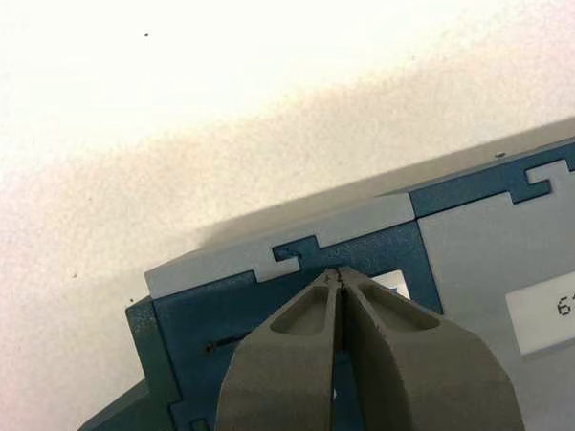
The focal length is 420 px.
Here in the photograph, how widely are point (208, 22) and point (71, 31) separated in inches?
2.95

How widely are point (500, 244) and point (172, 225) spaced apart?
168mm

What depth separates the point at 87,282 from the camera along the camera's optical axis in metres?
0.237

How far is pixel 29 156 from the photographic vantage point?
0.235 meters

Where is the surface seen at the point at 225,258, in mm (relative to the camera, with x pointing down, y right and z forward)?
(15, -22, 148)

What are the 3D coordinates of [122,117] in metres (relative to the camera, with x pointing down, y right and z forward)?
(-0.055, -0.091, 0.235)

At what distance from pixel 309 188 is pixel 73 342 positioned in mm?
158

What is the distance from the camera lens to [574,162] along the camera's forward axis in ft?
0.490

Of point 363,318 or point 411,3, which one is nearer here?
point 363,318

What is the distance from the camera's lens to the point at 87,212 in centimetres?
23.6

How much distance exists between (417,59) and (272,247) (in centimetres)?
15.6

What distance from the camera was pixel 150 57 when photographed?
0.770ft

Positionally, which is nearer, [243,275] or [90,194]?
[243,275]

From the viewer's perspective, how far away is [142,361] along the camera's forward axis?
150 millimetres

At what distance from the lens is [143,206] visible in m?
0.236

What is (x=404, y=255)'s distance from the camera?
0.149 m

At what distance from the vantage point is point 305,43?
0.235 meters

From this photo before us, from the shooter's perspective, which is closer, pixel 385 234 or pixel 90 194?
pixel 385 234

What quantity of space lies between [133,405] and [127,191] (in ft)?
0.404

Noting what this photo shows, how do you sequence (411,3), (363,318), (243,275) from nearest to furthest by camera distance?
(363,318) → (243,275) → (411,3)

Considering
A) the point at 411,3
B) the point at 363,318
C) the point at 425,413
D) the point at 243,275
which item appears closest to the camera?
the point at 425,413

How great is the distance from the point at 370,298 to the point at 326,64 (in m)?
0.166

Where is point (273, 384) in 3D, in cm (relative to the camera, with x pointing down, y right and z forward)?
(2.9, -0.2, 7.1)
